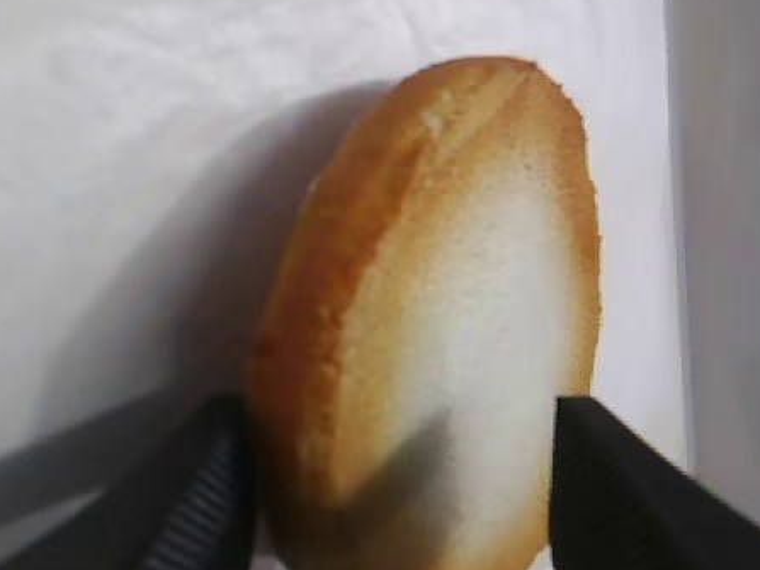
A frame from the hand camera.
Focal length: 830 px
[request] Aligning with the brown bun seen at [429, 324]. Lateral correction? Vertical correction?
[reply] right: 0.3 cm; up: 1.7 cm
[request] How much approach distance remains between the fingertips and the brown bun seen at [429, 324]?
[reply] 0.8 cm
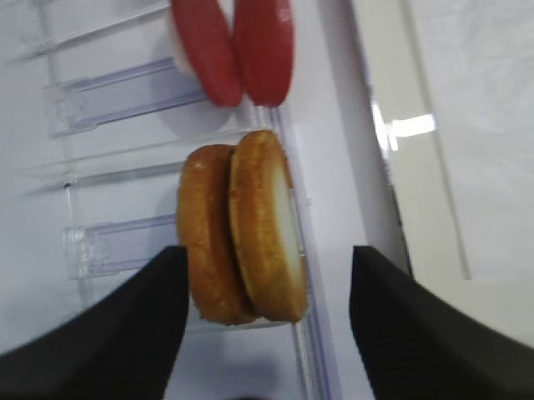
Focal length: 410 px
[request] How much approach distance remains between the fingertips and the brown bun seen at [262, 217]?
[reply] 4.8 cm
